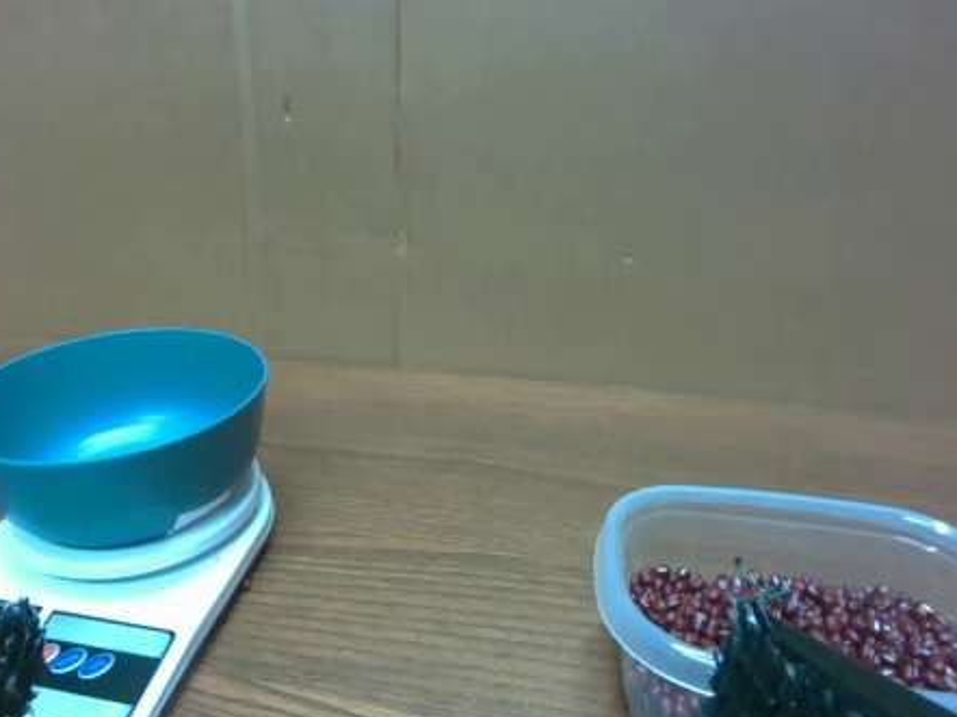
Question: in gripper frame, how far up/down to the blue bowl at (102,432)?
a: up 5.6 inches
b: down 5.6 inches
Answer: b

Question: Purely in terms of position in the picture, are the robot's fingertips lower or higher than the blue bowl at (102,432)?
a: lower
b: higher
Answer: a

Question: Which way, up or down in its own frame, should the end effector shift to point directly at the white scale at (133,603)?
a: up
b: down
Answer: b

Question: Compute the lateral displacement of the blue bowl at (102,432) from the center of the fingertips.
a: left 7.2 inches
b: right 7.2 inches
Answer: a

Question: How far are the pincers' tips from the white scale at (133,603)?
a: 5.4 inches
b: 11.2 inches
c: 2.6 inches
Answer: b

